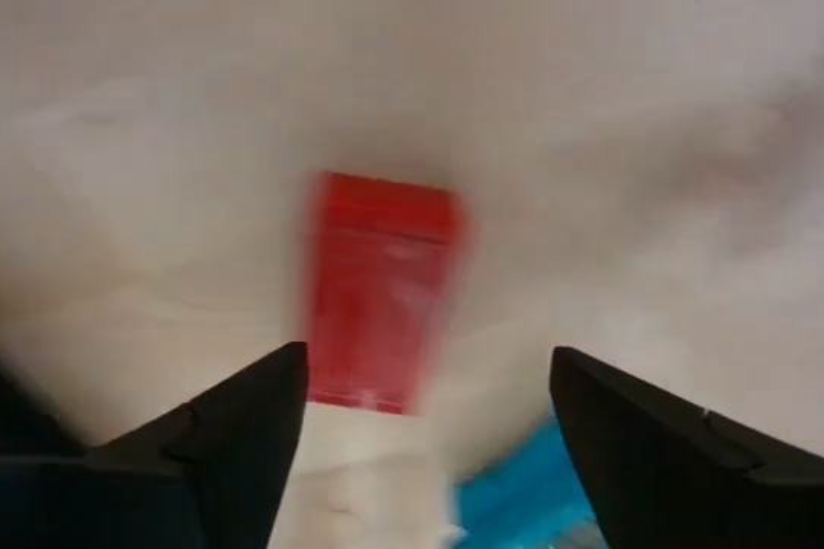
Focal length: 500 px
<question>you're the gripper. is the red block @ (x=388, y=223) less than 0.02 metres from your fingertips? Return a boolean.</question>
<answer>False</answer>
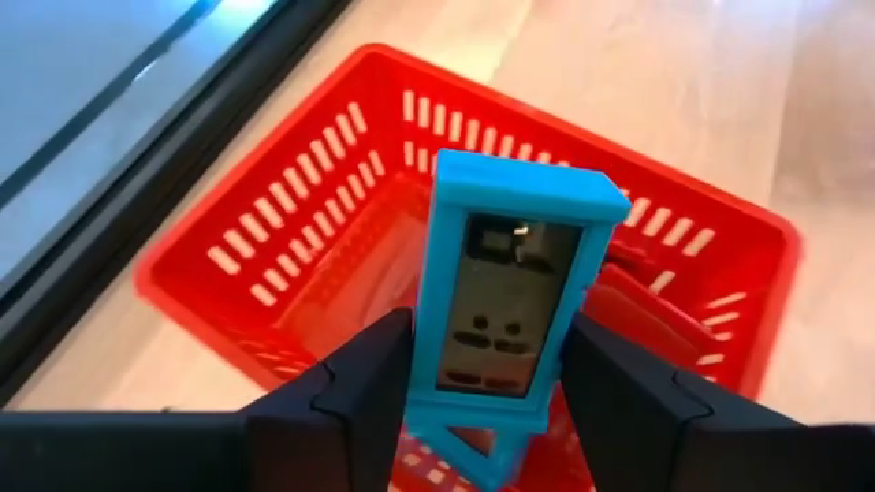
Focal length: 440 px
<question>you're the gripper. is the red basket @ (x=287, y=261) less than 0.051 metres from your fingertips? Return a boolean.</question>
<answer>False</answer>
